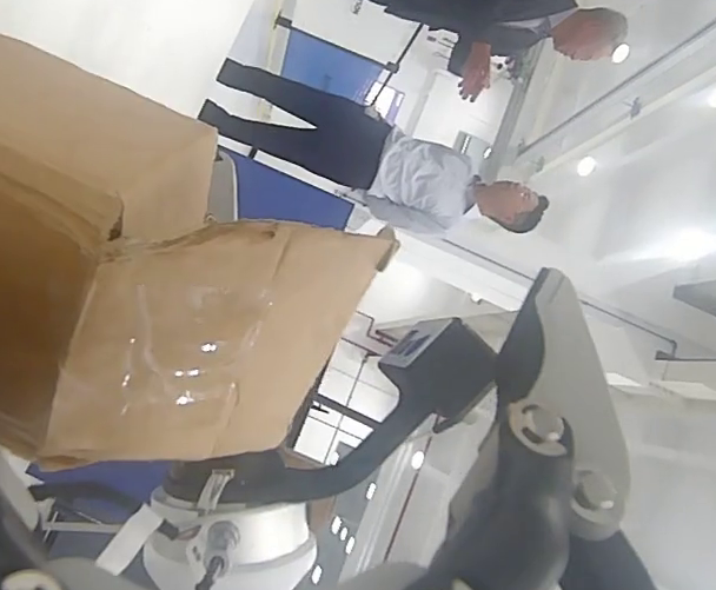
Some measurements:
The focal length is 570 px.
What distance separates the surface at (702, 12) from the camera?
around 451.8 centimetres

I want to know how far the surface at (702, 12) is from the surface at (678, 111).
around 89.8 centimetres

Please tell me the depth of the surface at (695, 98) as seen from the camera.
around 505.5 centimetres

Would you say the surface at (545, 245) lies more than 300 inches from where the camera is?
no

